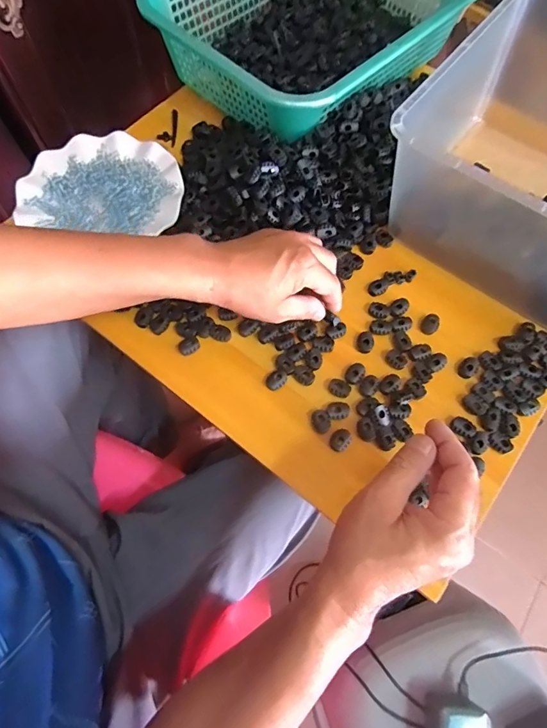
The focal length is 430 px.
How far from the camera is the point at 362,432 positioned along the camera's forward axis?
0.410 m

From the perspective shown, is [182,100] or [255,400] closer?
[255,400]

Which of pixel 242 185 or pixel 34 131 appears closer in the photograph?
pixel 242 185

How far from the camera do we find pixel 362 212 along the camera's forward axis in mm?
489

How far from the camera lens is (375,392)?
42.4 cm

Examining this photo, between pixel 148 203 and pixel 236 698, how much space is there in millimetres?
473

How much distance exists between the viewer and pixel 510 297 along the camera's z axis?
447mm

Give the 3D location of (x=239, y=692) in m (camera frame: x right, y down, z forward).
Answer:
(-0.022, 0.212, 0.276)

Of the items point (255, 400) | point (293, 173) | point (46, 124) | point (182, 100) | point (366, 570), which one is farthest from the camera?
point (46, 124)

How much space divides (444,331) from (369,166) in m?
0.212

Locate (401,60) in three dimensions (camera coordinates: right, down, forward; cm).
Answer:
(14.7, -35.0, 49.4)

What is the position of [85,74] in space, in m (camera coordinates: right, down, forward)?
(-0.299, -0.461, 0.682)

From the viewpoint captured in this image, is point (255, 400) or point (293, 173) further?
point (293, 173)

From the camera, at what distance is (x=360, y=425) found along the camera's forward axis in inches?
16.19

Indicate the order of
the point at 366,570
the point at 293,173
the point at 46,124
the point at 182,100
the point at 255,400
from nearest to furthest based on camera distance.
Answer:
1. the point at 366,570
2. the point at 255,400
3. the point at 293,173
4. the point at 182,100
5. the point at 46,124

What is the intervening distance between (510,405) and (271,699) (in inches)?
12.79

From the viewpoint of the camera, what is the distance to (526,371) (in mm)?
431

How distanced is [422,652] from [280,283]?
479 millimetres

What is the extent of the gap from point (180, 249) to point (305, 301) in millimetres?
123

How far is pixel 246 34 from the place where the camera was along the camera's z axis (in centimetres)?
60.8

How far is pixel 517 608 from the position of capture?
2.633 feet

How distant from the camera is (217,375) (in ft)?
1.423

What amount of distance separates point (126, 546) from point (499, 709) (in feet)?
1.535
